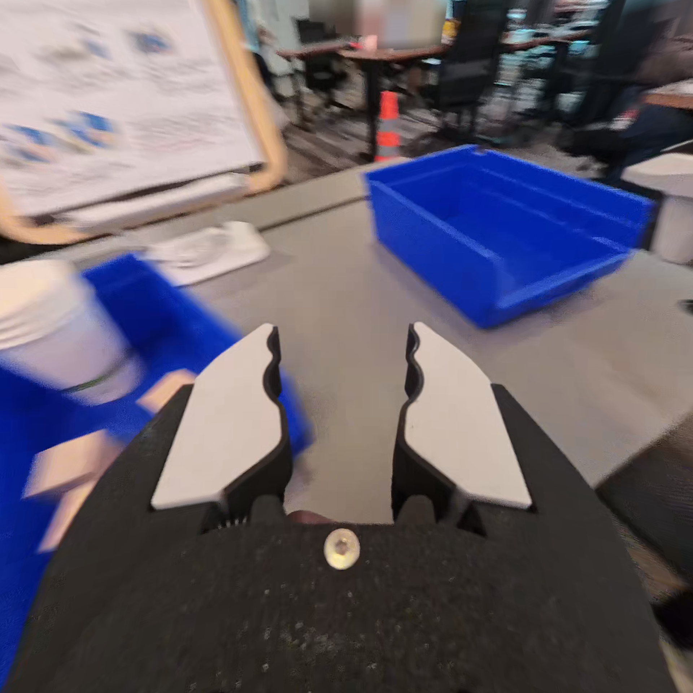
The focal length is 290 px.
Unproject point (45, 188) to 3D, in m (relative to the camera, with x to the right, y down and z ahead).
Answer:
(-0.334, -0.176, 0.323)

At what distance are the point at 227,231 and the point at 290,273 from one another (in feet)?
0.628

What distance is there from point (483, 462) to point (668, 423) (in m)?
0.322

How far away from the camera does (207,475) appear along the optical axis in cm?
6.4

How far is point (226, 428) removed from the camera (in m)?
0.075

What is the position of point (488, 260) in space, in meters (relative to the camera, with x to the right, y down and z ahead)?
(0.135, -0.082, 0.275)

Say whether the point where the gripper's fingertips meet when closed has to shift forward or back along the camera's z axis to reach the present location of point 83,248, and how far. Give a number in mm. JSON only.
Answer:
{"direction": "forward", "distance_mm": 431}

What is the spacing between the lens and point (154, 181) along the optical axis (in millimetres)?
354

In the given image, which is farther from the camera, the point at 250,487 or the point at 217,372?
the point at 217,372

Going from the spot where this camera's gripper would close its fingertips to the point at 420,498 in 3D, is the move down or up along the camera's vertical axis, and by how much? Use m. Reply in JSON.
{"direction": "down", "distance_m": 0.041}

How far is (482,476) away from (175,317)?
426 mm

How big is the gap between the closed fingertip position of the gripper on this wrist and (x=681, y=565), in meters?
0.330

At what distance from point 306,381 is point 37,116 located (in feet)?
1.314

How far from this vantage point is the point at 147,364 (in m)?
0.356

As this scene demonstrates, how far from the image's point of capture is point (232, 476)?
64mm

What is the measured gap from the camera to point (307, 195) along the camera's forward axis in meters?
0.661

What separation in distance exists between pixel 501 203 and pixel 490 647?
1.828 ft

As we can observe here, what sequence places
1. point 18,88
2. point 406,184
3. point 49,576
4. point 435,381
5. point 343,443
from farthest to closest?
point 406,184, point 18,88, point 343,443, point 435,381, point 49,576

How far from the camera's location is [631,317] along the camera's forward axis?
1.129 feet

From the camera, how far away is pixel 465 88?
235.7cm

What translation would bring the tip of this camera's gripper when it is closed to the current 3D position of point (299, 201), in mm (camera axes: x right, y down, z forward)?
(-103, -310, 499)

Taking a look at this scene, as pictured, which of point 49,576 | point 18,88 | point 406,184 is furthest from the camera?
point 406,184

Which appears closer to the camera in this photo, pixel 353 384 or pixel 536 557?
pixel 536 557

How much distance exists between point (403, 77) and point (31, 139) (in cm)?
561.2

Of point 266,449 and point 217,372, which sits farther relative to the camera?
point 217,372

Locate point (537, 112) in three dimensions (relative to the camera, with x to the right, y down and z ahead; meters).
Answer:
(2.113, -2.579, 3.208)

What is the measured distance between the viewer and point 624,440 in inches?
9.94
